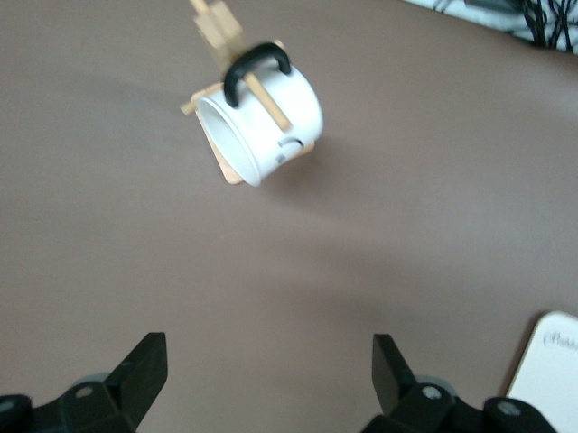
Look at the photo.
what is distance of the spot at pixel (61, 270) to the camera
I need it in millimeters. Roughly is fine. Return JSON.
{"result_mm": 593}
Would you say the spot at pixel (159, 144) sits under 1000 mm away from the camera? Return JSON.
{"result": true}
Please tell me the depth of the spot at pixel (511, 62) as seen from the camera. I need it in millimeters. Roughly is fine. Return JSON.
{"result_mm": 593}
